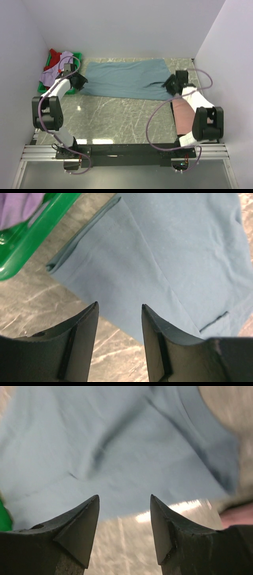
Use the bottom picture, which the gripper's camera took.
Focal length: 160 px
Which one is more in the foreground, the cloth located at (118, 445) or point (175, 417)?
(A) point (175, 417)
(B) the cloth located at (118, 445)
Answer: A
Guess how far point (240, 545) is from the lens.
(A) 7 millimeters
(B) 15 millimeters
(C) 67 millimeters
(D) 32 millimeters
Answer: D
How much distance lies between point (170, 554) and the cloth located at (118, 445), point to point?
(A) 204 millimeters
(B) 104 millimeters
(C) 401 millimeters
(D) 787 millimeters
Answer: A
am i right that point (165, 444) is further from camera than point (111, 497)
(A) No
(B) Yes
Answer: A
From the camera, how far is point (96, 489)?
(A) 180 millimeters
(B) 306 millimeters
Answer: B
If I drew a straight line from point (88, 526) to point (96, 489), how long would it be?
(A) 200 millimeters
(B) 356 millimeters
Answer: A
Between point (88, 526) and point (170, 554), which is further from where the shot was taken?
(A) point (88, 526)
(B) point (170, 554)
Answer: A
If you measured straight from point (111, 497) to point (175, 417) with a ruler, what would you get?
(A) 112 millimeters
(B) 412 millimeters
(C) 267 millimeters
(D) 173 millimeters
Answer: D
